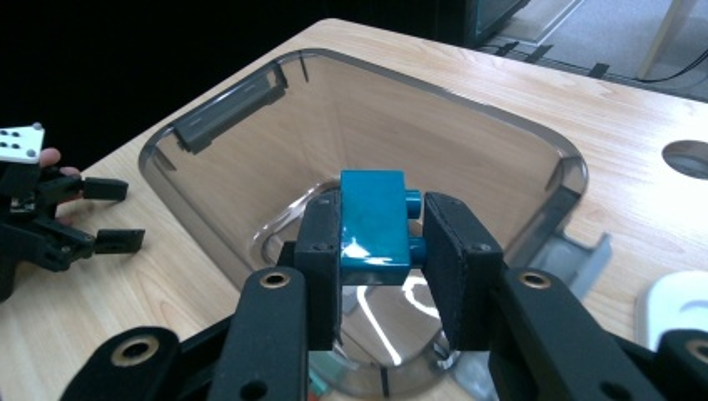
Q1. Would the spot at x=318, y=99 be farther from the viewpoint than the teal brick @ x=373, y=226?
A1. yep

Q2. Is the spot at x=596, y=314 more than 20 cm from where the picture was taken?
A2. yep

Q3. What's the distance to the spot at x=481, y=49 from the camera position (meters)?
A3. about 1.694 m

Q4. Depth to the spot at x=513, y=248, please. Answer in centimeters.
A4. about 15.0 cm

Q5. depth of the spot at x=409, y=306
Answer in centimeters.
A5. about 27.1 cm

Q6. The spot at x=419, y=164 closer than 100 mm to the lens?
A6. nope

